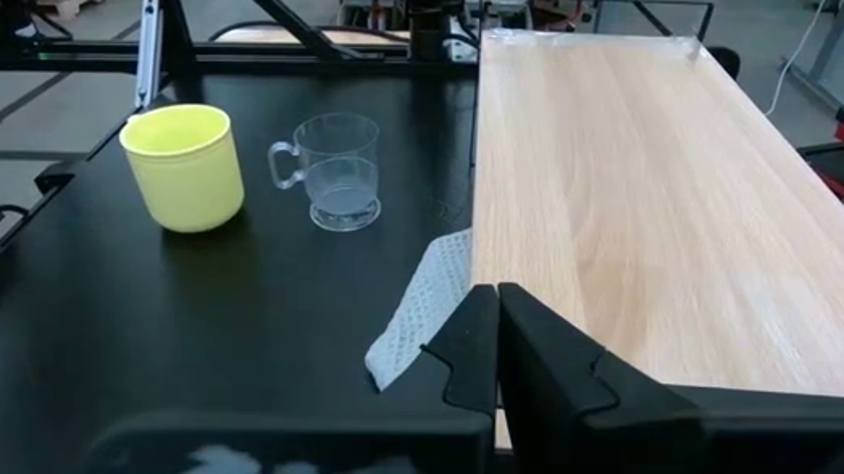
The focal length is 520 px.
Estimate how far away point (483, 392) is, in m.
0.062
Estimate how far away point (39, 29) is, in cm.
75.8
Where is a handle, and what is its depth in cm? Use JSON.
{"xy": [281, 147], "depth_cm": 45.1}
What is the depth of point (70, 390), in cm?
34.2
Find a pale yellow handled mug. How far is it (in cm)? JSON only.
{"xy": [184, 202], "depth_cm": 44.0}
